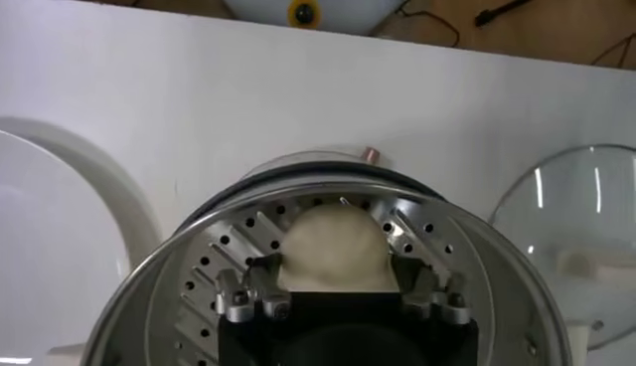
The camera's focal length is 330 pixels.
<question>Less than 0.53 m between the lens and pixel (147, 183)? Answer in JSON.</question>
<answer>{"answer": true}</answer>
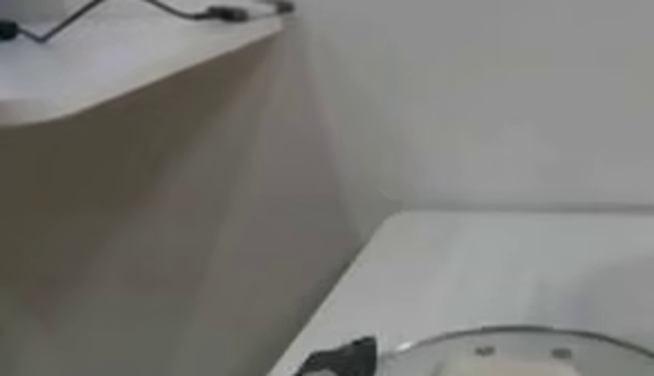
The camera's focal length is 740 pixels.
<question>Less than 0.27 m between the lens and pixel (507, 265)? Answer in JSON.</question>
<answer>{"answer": false}</answer>
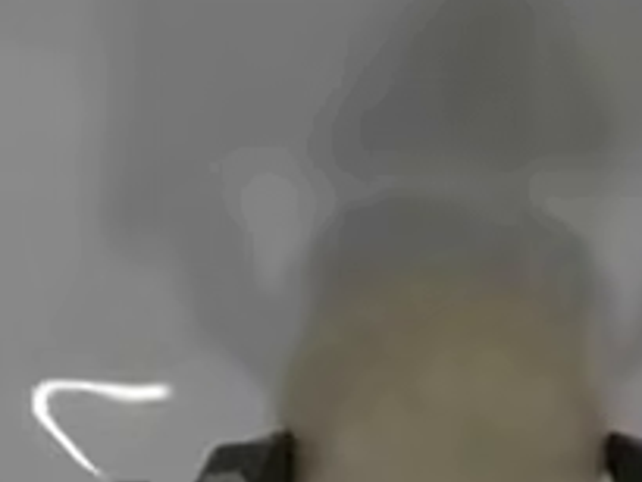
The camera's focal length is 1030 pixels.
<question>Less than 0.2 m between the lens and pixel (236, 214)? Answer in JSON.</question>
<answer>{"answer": false}</answer>
